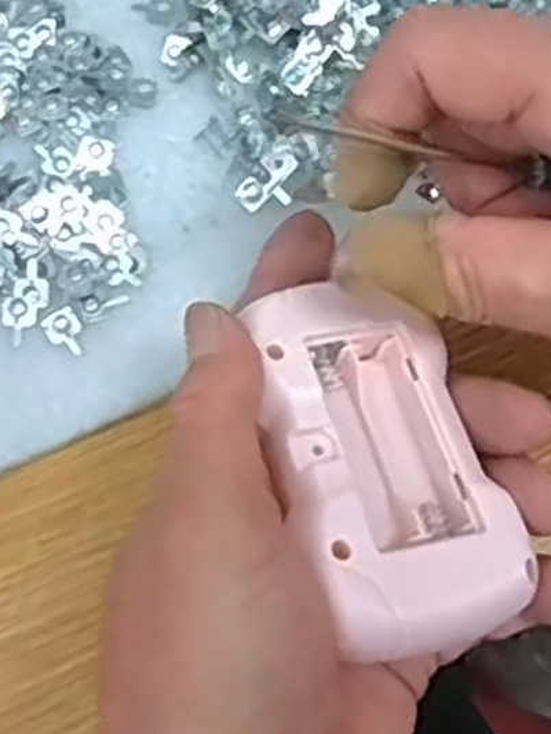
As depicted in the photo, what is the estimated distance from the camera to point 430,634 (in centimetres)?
22.4

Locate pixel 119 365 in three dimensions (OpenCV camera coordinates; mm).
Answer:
(-45, -1, 286)

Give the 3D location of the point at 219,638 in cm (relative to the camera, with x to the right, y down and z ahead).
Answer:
(-1.1, 5.0, 20.1)

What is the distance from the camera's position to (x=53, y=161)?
0.295 meters

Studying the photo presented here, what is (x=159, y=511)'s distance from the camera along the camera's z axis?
0.214m

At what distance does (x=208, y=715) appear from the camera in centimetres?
19.8

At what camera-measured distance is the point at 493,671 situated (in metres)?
1.048

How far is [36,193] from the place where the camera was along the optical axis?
0.290m

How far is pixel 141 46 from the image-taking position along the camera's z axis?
0.313 metres

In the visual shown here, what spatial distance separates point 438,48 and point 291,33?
114 mm

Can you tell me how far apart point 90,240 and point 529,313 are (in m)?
0.134

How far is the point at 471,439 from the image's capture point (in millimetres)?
253

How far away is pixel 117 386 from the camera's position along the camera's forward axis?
285 millimetres

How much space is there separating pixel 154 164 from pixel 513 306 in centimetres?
13.2

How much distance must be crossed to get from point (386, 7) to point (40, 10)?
11.2cm

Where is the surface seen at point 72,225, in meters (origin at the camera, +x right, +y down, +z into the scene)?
(-0.060, -0.042, 0.291)
